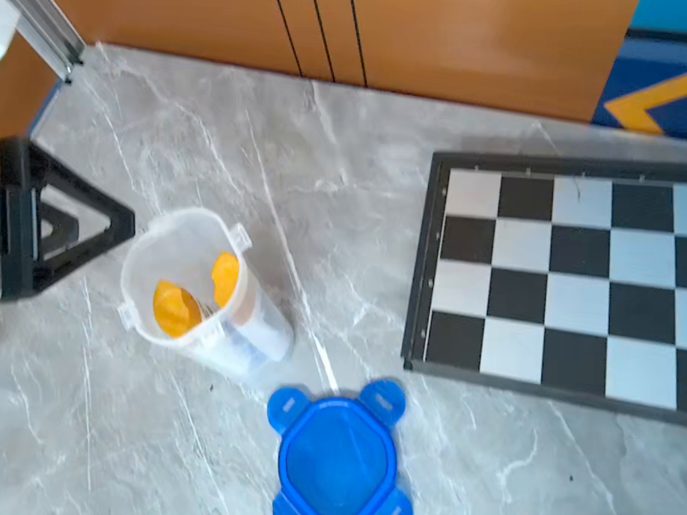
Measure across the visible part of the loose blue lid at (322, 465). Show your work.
True span ≈ 8.6 cm
Endpoints: (278, 468), (398, 460)
Apparent span = √((398 - 278)² + (468 - 460)²) = 120 px
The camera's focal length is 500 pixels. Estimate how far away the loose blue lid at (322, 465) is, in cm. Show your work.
Distance from the camera = focal length · true span / apparent span = 500 · 8.6 / 120 = 35.8 cm
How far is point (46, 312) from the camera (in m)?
0.496
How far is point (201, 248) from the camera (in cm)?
33.4
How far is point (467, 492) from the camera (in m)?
0.338
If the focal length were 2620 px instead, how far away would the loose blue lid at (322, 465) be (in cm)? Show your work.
Distance from the camera = focal length · true span / apparent span = 2620 · 8.6 / 120 = 187.8 cm
